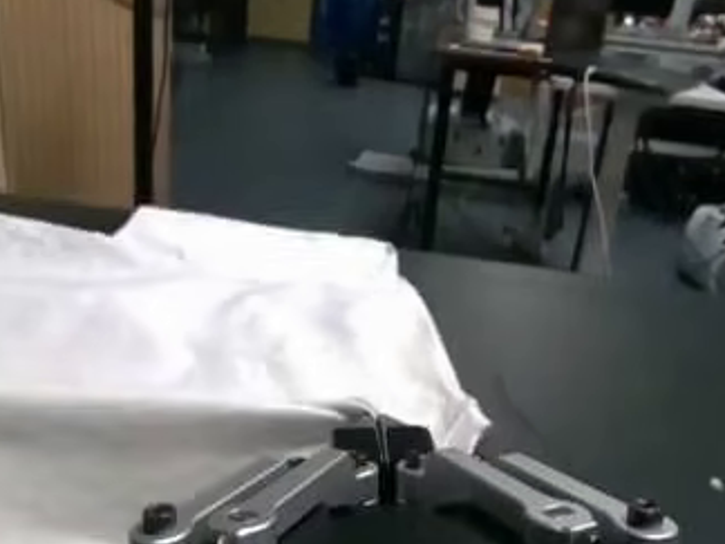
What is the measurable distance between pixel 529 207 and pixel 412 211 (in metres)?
0.568

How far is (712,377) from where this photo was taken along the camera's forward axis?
40.8cm

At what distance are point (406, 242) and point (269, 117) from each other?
1943 mm

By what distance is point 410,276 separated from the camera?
0.489 metres

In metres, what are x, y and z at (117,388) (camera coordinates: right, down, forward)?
(-0.106, 0.050, 0.315)

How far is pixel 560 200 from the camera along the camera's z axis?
3.377 metres

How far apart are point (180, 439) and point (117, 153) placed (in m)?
1.738

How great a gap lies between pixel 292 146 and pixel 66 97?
205.1 centimetres

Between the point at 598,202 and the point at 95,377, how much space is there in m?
1.370

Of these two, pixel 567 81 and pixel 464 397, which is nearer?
pixel 464 397

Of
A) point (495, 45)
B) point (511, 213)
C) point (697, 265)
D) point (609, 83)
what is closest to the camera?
point (609, 83)

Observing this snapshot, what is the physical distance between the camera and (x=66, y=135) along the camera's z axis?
1.871 meters

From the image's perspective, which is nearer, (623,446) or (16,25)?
(623,446)

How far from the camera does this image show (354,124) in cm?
447.9

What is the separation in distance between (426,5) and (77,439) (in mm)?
5854

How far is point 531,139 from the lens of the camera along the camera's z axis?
3.627 meters

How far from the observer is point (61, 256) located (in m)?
0.444

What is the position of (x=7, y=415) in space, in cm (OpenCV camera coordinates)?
(-14.3, 5.7, 29.2)

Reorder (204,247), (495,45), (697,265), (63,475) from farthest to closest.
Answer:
(697,265) > (495,45) > (204,247) > (63,475)

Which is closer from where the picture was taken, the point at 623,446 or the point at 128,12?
the point at 623,446

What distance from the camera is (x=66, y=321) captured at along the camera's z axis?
36.8 cm

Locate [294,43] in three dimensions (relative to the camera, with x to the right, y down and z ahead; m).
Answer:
(-0.628, -2.087, 6.696)

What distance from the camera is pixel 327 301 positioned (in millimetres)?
407
